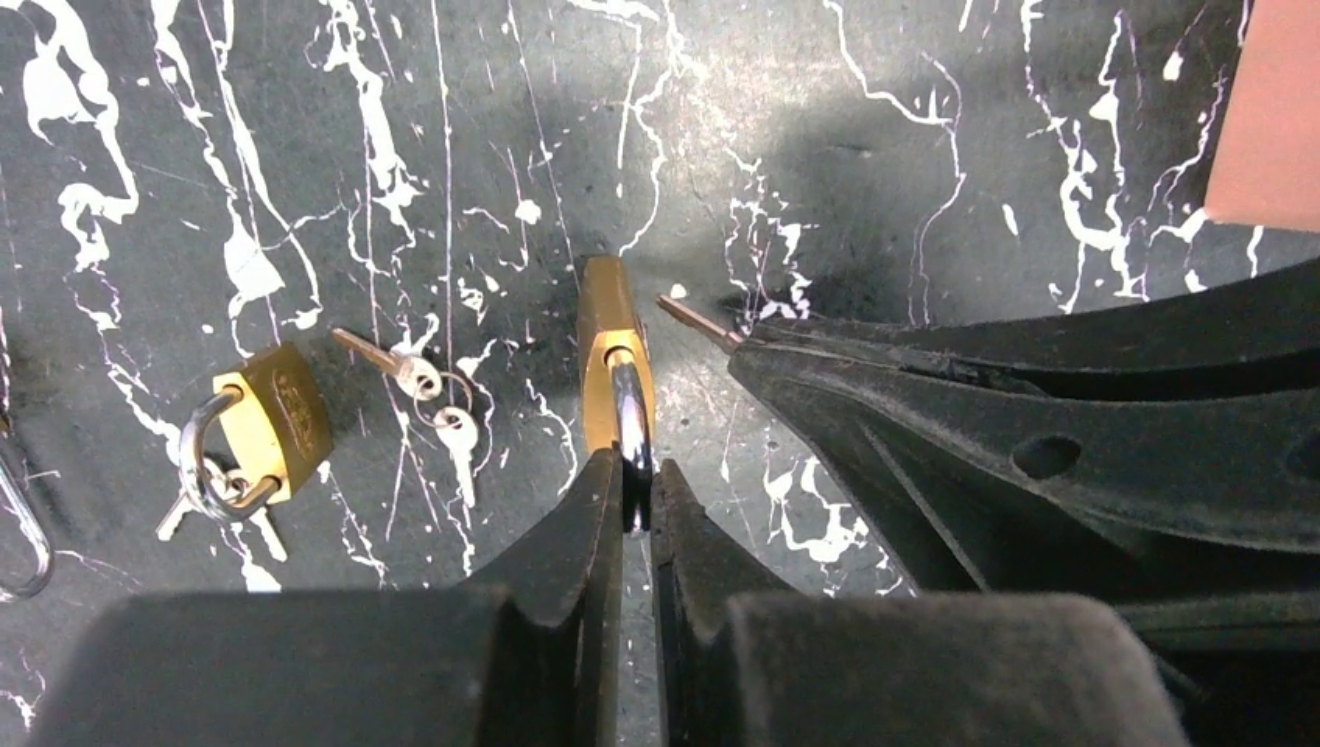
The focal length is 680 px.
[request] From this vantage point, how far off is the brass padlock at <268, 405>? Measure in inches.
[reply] 6.8 inches
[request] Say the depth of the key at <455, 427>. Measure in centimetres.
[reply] 20.4 centimetres
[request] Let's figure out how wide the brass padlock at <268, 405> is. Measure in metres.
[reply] 0.036 metres
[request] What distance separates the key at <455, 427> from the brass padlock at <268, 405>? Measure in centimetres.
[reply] 5.1 centimetres
